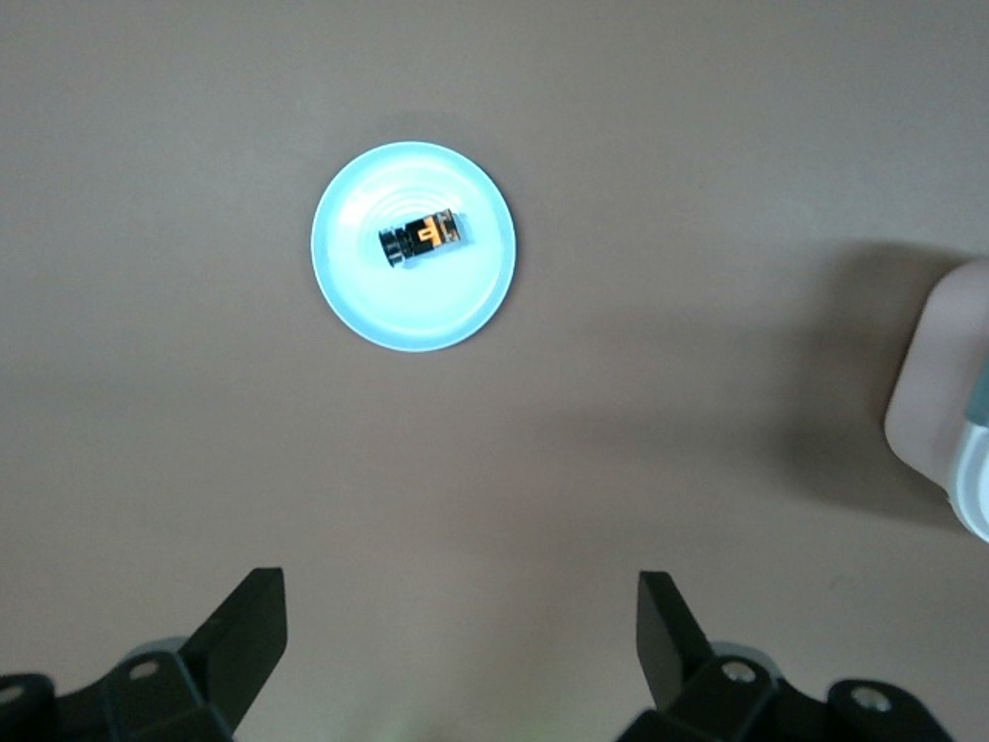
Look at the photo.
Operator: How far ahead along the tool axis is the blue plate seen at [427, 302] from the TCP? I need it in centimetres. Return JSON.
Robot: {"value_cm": 40.7}
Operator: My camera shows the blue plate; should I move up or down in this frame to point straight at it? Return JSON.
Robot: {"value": "up"}
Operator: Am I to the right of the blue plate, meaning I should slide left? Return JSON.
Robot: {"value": true}
